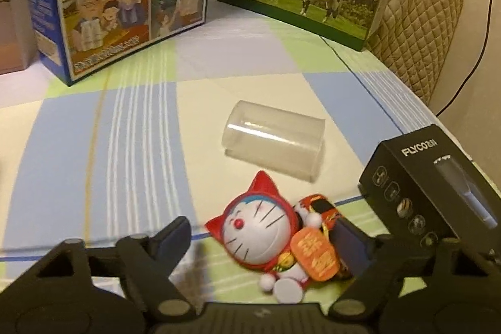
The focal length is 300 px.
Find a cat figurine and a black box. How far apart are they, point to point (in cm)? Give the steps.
Cat figurine: at (256, 227), depth ~ 15.2 cm
Black box: at (419, 182), depth ~ 17.4 cm
Offset in the image plane ~ 10.7 cm
Depth offset = 17.4 - 15.2 = 2.2 cm
Total distance = sqrt(offset in the image plane**2 + depth offset**2) = sqrt(10.7**2 + 2.2**2) = 10.9 cm
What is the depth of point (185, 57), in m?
0.330
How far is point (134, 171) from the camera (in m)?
0.209
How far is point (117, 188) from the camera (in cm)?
19.6
